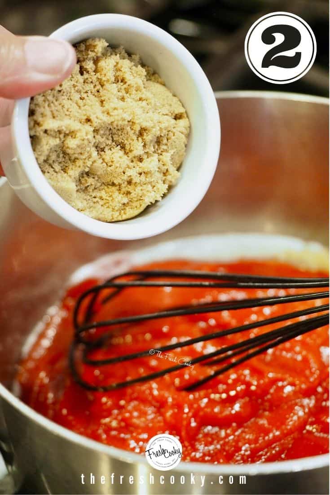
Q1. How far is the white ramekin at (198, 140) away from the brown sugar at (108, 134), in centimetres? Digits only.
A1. 3.1

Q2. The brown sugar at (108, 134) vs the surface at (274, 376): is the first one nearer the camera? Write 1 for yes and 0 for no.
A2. 1

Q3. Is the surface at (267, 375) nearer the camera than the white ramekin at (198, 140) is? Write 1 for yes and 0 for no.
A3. 0

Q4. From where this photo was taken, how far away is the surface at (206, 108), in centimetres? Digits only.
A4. 25.2

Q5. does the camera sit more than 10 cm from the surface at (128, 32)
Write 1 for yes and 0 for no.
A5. 1

